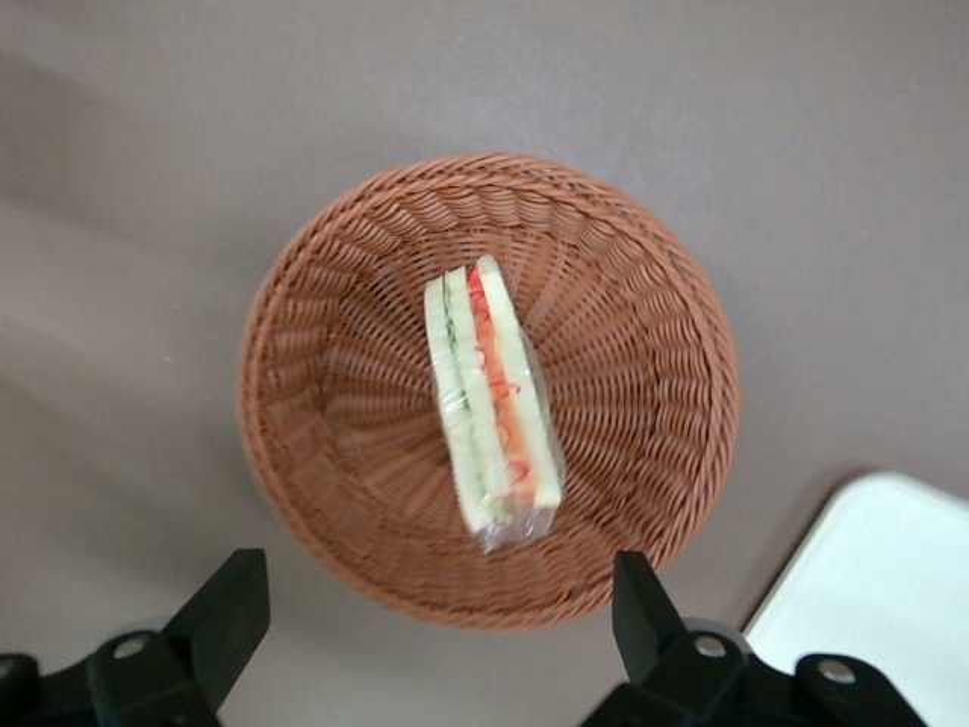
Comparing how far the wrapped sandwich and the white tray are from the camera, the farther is the white tray.
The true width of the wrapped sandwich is 54mm.
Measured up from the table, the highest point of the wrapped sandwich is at 131mm.
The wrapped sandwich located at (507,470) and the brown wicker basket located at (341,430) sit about 160mm from each other.
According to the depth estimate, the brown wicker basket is 396mm from the camera.
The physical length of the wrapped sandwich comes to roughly 153mm.
